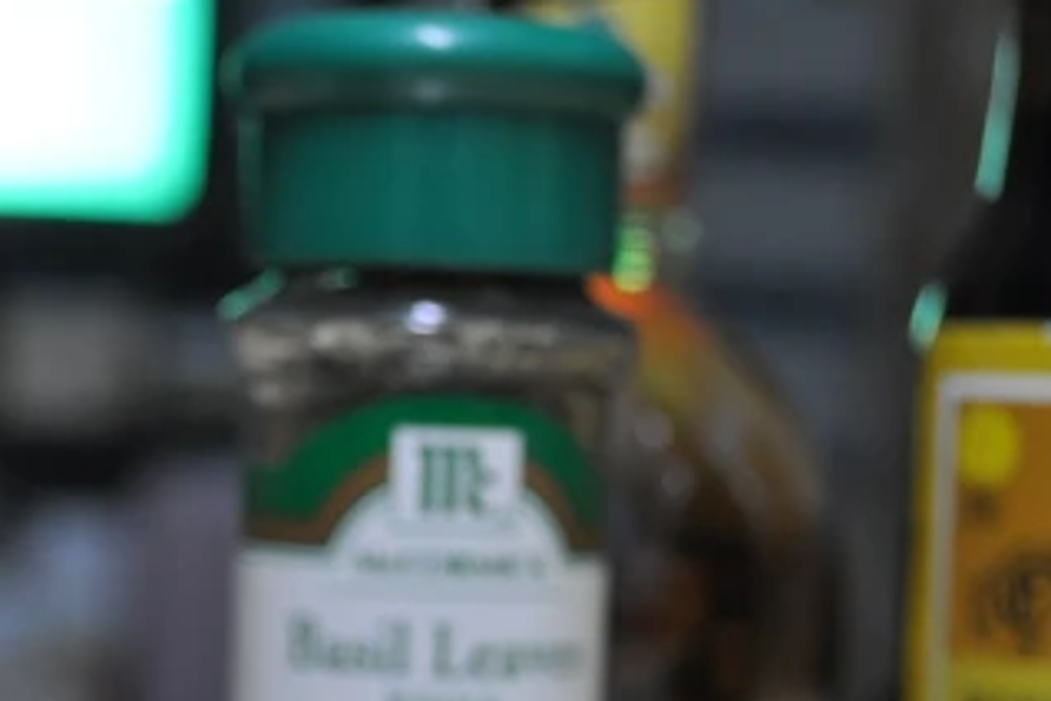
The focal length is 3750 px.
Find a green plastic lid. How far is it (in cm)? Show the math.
Position in the image: (434, 143)
Opposite edges: (242, 130), (619, 150)
Size in the image = sqrt((619 - 242)^2 + (150 - 130)^2) = 378 px
Physical size: about 3.6 cm
Distance = focal length * physical size / size in the image = 3750 * 3.6 / 378 = 35.7 cm
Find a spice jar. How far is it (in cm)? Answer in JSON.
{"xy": [418, 560], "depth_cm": 36.1}
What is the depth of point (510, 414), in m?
0.361
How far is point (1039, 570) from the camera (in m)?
0.394
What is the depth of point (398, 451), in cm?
36.0
